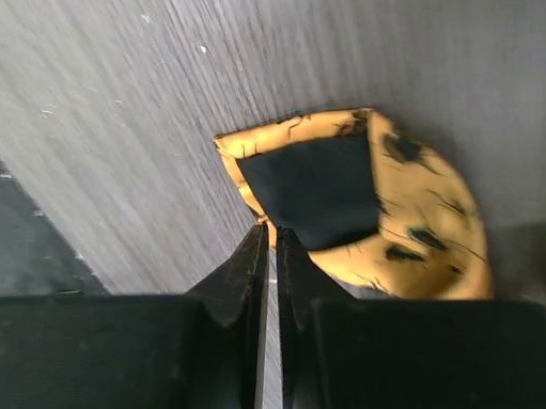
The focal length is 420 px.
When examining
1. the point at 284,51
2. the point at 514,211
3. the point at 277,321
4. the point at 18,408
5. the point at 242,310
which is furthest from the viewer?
the point at 277,321

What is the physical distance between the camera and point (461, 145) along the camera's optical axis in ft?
0.431

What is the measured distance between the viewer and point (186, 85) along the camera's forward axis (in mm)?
134

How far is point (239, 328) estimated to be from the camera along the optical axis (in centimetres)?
7.6

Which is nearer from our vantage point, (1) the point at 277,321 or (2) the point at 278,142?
(2) the point at 278,142

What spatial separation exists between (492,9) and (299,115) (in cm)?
6.0

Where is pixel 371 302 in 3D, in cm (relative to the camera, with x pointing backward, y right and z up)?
(-3.5, 0.8, -0.8)

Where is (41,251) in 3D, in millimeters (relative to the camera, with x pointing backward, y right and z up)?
(-213, -117, -24)

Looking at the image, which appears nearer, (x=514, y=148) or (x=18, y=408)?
(x=18, y=408)

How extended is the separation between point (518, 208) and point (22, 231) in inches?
8.46

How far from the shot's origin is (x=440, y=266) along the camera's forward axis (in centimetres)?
14.0

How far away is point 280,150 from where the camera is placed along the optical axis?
139 mm

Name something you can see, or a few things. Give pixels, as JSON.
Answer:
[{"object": "beetle-print yellow tie", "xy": [406, 199]}]

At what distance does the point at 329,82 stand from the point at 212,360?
95mm

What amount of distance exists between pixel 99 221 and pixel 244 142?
0.087 meters

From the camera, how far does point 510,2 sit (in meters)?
0.102

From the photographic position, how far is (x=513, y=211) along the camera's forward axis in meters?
0.145

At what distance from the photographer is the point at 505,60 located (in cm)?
11.1
